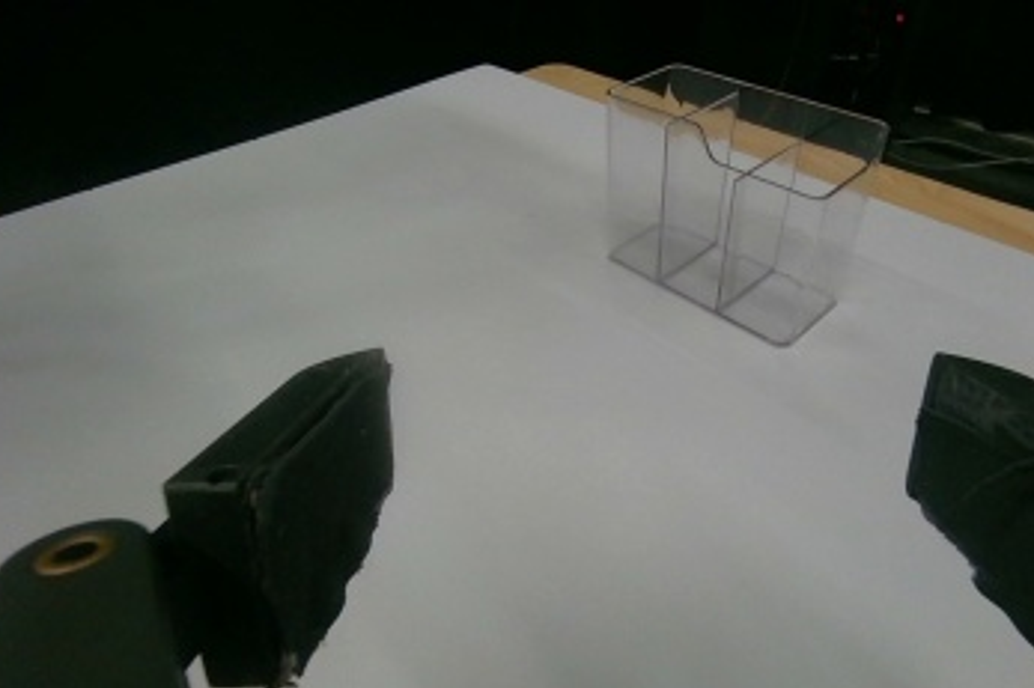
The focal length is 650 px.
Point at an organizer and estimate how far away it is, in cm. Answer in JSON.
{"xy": [773, 189], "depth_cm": 28.7}
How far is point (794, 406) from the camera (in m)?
0.304
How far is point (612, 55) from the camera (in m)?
1.445
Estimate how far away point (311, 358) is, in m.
0.333
